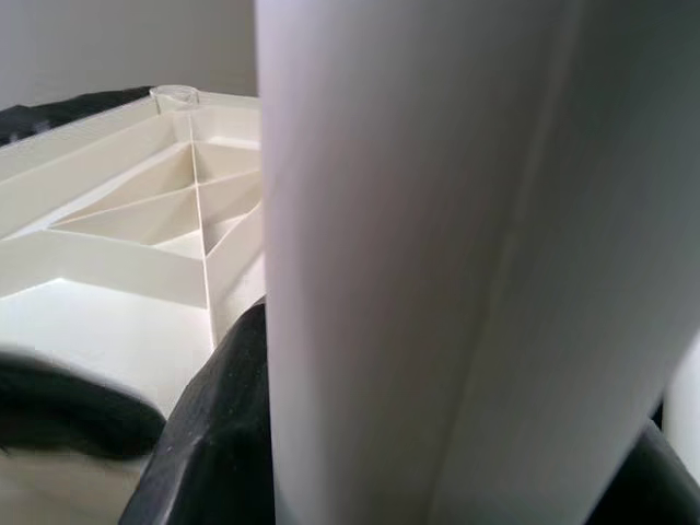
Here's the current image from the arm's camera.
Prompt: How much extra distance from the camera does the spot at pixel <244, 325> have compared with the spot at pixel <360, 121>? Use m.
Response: 0.025 m

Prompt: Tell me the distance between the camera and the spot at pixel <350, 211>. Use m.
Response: 0.048 m

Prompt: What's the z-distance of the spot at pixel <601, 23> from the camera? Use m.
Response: 0.037 m

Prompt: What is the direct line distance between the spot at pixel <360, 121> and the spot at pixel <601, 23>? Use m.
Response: 0.023 m

